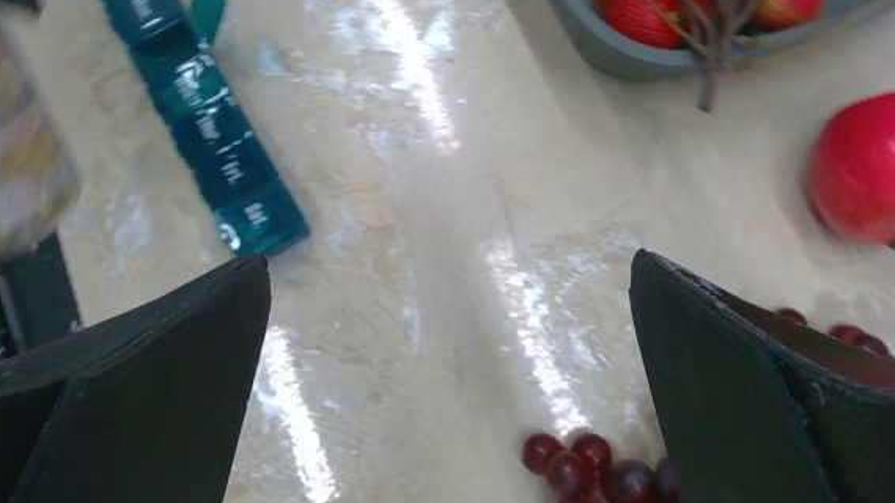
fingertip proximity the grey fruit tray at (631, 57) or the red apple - The grey fruit tray.
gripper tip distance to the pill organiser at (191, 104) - 238 millimeters.
